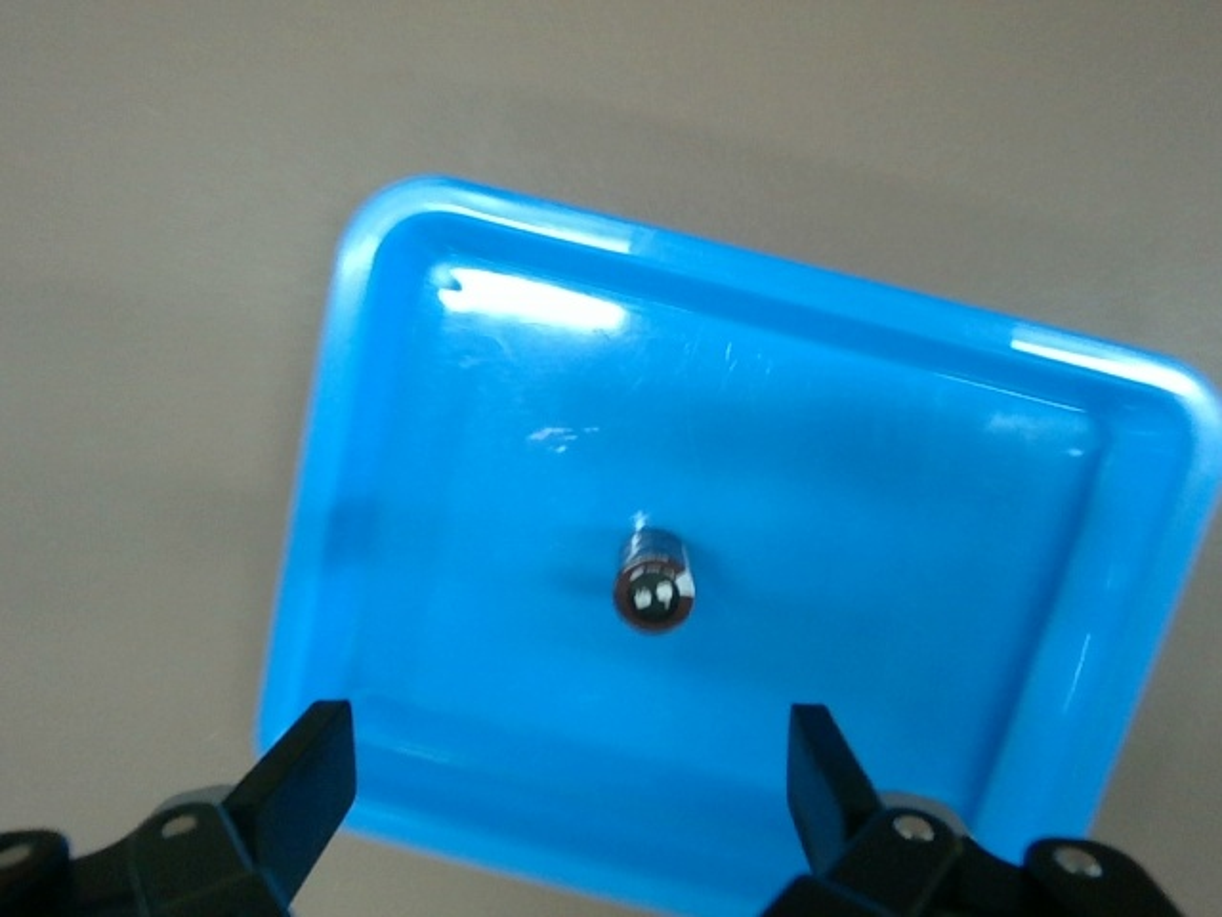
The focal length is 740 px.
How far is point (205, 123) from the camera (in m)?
0.292
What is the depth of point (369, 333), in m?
0.280
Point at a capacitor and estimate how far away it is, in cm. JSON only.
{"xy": [653, 581], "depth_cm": 27.1}
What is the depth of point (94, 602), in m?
0.326
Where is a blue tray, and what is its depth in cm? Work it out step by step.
Pixel: (382, 251)
Endpoints: (297, 480), (1140, 691)
Apparent size = √((1140 - 297)² + (691 - 480)²) = 869 px
True size ≈ 33.6 cm
Depth = focal length × true size / apparent size = 740 × 33.6 / 869 = 28.6 cm
